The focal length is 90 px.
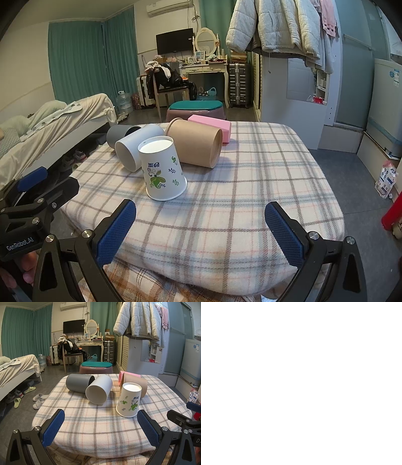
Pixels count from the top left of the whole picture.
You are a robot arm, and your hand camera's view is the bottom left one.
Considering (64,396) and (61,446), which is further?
(64,396)

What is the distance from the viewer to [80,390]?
0.320m

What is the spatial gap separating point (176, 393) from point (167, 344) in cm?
93.6

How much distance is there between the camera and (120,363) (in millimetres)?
2076

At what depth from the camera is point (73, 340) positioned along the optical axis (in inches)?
96.82

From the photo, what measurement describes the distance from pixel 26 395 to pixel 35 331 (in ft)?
9.693

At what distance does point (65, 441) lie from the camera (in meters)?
0.161

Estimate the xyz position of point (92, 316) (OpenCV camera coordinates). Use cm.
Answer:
(-25.2, -209.6, 215.4)

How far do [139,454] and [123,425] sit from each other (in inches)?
3.81

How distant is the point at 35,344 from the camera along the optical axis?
2603 millimetres

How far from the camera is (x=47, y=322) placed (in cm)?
224.5

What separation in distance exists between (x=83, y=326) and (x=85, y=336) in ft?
1.211

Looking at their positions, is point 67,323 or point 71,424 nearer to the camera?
point 71,424

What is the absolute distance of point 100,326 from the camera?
2302 millimetres

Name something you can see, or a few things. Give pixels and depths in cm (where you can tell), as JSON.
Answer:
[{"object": "pink box", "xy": [129, 374]}, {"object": "plaid tablecloth", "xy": [98, 424], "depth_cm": 21.2}, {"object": "grey cup", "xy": [78, 383], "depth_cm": 31.2}, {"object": "bed", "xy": [10, 373]}, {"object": "brown cup", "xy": [142, 385]}, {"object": "stool", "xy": [96, 369], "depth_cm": 79.5}]

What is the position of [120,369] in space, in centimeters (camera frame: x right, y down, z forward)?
(44.4, -31.7, 197.5)

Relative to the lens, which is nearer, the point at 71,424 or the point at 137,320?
the point at 71,424

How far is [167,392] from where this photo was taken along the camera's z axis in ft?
1.126
